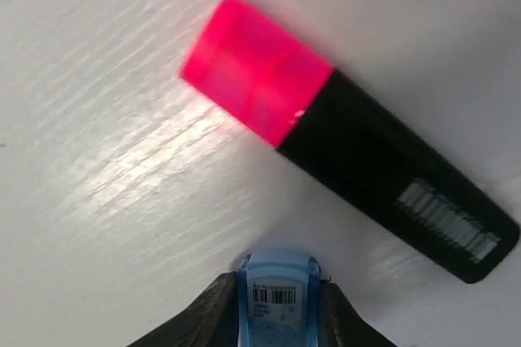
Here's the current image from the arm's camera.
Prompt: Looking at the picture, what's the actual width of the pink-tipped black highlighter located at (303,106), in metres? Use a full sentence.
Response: The real-world width of the pink-tipped black highlighter located at (303,106) is close to 0.025 m.

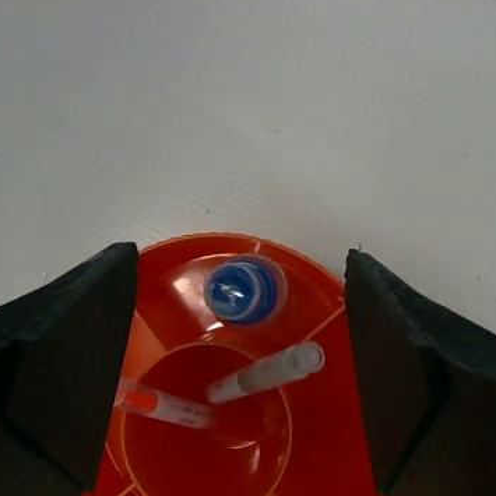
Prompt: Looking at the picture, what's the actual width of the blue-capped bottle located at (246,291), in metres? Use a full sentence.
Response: The real-world width of the blue-capped bottle located at (246,291) is close to 0.027 m.

